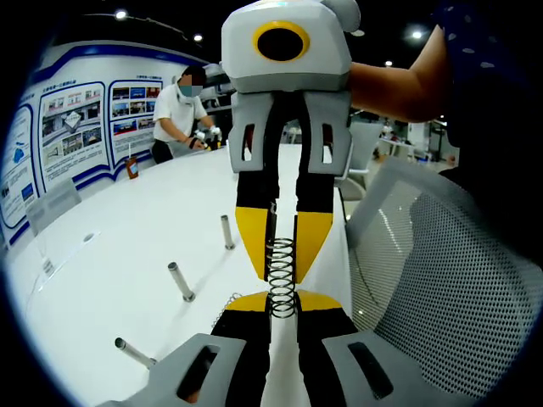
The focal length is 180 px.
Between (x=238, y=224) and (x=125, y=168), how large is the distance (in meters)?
2.552

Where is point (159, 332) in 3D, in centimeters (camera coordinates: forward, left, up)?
(13.5, 13.4, -14.2)

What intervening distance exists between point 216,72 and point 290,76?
2882mm

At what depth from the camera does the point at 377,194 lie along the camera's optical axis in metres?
0.290

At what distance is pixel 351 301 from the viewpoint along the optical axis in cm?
18.6

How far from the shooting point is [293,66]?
7.6cm

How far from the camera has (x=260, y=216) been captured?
0.103m

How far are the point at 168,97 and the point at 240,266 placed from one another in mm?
1439

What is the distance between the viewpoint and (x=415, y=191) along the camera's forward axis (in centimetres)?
20.6

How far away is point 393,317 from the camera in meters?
0.149

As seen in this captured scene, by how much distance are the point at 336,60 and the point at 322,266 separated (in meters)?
0.244

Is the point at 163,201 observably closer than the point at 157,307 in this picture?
No

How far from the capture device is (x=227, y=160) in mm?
932

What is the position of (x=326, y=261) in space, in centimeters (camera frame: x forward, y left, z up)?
(25.4, -7.3, -8.0)

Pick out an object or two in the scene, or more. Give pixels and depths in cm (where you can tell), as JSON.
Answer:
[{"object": "worktop", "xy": [126, 245], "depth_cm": 26.9}, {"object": "spring", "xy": [281, 275]}]

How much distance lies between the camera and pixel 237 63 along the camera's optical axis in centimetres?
7.5

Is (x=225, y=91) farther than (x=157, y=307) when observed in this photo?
Yes

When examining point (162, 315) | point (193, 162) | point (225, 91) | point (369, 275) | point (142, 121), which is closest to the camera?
point (162, 315)
